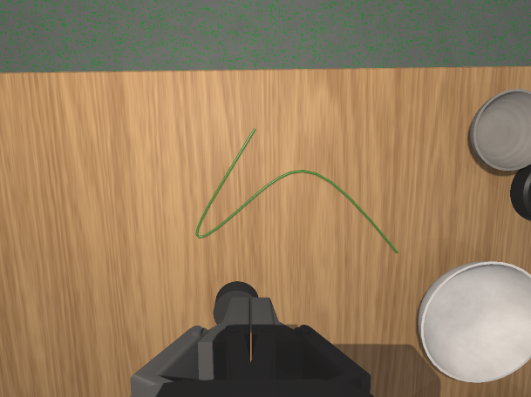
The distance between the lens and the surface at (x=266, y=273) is 36.2 centimeters.
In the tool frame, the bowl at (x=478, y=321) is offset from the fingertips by 32.0 centimeters to the right, 14.2 centimeters down and 22.4 centimeters forward.
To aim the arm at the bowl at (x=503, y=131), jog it 32.5 centimeters to the right and 12.0 centimeters up.
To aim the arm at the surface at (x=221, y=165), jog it 3.8 centimeters to the left and 7.5 centimeters up.
